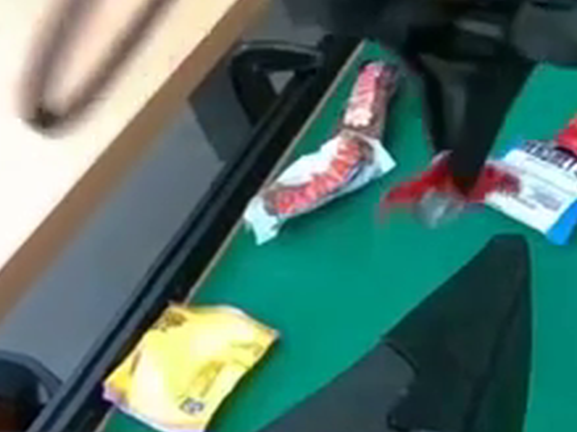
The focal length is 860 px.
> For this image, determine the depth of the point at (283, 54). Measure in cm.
66.2 centimetres.
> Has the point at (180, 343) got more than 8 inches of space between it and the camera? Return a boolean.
True
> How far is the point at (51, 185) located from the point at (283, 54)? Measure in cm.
18.5 centimetres.
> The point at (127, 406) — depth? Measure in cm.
48.7 centimetres.
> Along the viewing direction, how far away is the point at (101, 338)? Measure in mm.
520 millimetres.
